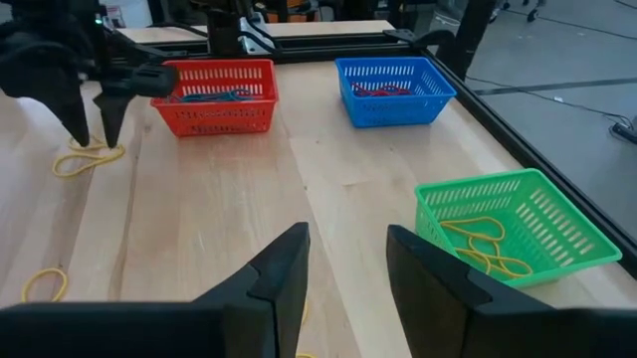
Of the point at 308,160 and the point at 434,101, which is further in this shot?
the point at 434,101

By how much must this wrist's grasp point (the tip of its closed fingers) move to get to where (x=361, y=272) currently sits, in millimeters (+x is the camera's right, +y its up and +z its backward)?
(30, -70, -200)

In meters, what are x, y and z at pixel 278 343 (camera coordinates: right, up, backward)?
(-0.008, -0.031, -0.060)

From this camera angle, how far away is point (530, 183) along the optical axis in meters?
0.35

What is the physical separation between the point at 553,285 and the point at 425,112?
26.1 centimetres

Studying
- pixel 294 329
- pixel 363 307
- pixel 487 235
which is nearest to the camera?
pixel 294 329

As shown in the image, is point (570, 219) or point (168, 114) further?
point (168, 114)

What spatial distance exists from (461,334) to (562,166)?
216.1 centimetres

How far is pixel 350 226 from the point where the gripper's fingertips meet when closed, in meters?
0.24

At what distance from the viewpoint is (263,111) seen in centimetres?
41.3

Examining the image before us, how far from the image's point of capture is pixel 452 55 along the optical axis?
193.6 centimetres

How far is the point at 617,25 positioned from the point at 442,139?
455.5cm

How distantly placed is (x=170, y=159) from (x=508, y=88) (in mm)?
2604

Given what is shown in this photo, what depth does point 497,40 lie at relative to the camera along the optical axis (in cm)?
301.7

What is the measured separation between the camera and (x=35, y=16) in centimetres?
26.9

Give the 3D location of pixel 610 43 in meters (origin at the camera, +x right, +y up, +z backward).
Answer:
(2.847, 1.346, -3.126)

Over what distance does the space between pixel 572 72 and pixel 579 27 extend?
1257mm

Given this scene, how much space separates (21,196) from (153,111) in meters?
0.18

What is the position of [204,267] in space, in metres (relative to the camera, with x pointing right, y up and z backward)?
(-0.108, -0.081, -0.301)

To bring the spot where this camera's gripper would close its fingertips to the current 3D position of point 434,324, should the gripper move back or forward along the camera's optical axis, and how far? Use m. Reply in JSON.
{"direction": "back", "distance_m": 0.037}

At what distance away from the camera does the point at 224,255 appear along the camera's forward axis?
312 millimetres

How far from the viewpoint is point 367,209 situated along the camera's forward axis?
0.36m

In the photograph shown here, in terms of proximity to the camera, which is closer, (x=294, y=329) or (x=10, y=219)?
(x=294, y=329)

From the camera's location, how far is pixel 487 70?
256.5 cm

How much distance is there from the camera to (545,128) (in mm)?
2019

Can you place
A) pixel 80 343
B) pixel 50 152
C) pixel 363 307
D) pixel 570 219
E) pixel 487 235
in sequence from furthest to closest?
pixel 50 152
pixel 487 235
pixel 570 219
pixel 363 307
pixel 80 343

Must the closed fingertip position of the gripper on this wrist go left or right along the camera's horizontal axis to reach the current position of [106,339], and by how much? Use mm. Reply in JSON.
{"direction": "left", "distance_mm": 34}
